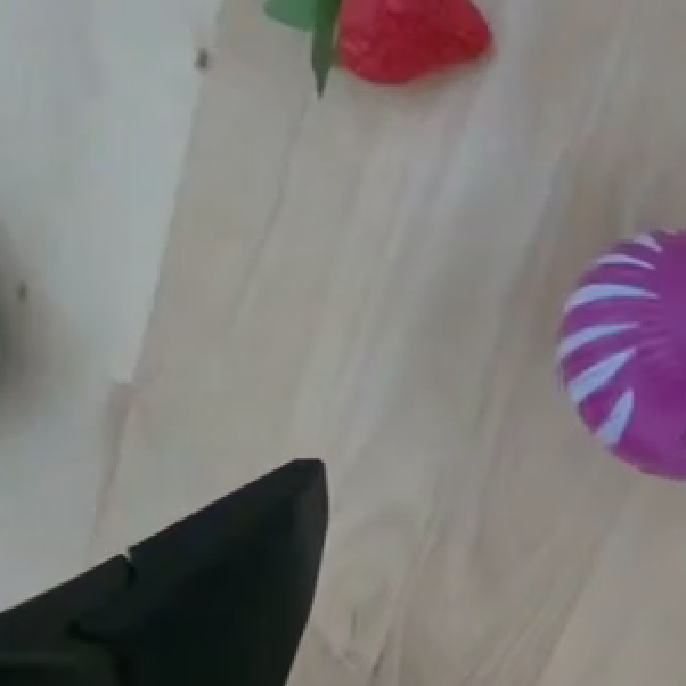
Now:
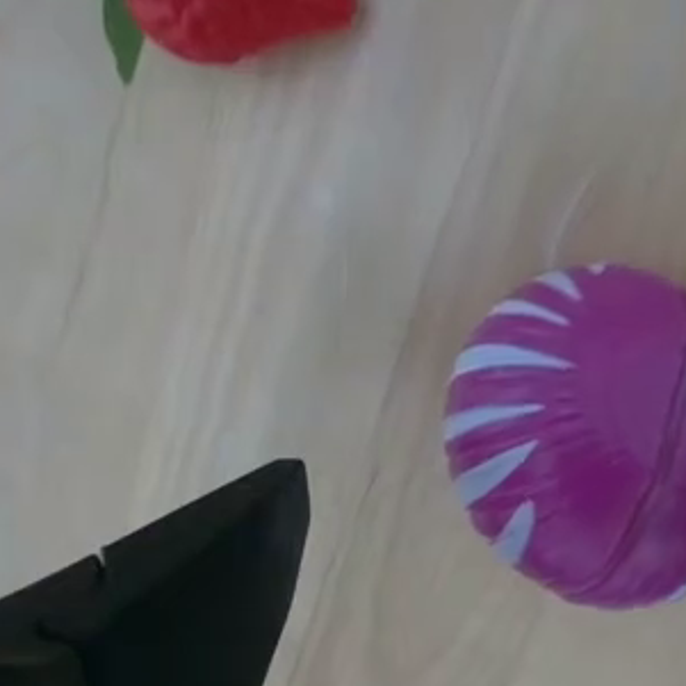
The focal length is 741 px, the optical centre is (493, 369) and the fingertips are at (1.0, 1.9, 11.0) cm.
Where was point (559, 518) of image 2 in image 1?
[648, 406]
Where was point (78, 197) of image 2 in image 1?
[265, 187]
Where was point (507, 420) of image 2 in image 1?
[611, 335]
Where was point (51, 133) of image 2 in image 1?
[248, 138]
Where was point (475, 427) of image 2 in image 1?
[587, 342]
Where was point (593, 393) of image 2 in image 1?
[673, 317]
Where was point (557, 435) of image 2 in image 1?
[647, 346]
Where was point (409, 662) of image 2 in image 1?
[508, 555]
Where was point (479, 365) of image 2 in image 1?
[589, 299]
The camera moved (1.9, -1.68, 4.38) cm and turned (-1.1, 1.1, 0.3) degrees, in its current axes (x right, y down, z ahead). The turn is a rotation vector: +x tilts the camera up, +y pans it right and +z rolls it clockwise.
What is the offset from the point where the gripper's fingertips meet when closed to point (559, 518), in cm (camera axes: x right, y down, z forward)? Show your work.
In image 1: (648, 406)
Lens distortion: small
Corrected for the turn = (648, 406) rotated by (1.1, -1.1, -0.3) degrees = (633, 391)
Shift in y = 391 − 518 = -127 px
Pixels from centre = 391 − 369 = 22 px
Depth = (focal length × move down − pixels from centre × move ahead) / shift = (741 × (-1.68) − 22 × 4.38) / (-127) = (-1244.88 − 96.36) / (-127) = -1341.24 / (-127) = 10.6 cm
Right of the camera = (x − centre x) × depth / focal length = (559 − 493) × 10.6 / 741 = 0.9 cm
Down from the camera = (y − centre y) × depth / focal length = (518 − 369) × 10.6 / 741 = 2.1 cm
Offset = (right, down, depth) − fingertips = (0.9, 2.1, 10.6) − (1.0, 1.9, 11.0) = (-0.1, 0.2, -0.4) cm
Would the fingertips close on that exact spot? yes
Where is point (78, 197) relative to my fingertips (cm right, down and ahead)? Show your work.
In image 1: (265, 187)
Lens distortion: small
Corrected for the turn = (265, 187) rotated by (1.1, -1.1, -0.3) degrees = (247, 172)
Shift in x = 247 − 78 = 169 px
Pixels from centre = 247 − 493 = -246 px
Depth = (focal length × move right − pixels from centre × move ahead) / shift = (741 × 1.9 − (-246) × 4.38) / 169 = (1407.9 − (-1077.48)) / 169 = 2485.38 / 169 = 14.7 cm
Right of the camera = (x − centre x) × depth / focal length = (78 − 493) × 14.7 / 741 = -8.2 cm
Down from the camera = (y − centre y) × depth / focal length = (197 − 369) × 14.7 / 741 = -3.4 cm
Offset = (right, down, depth) − fingertips = (-8.2, -3.4, 14.7) − (1.0, 1.9, 11.0) = (-9.2, -5.3, 3.7) cm
Would the fingertips close on that exact spot? no
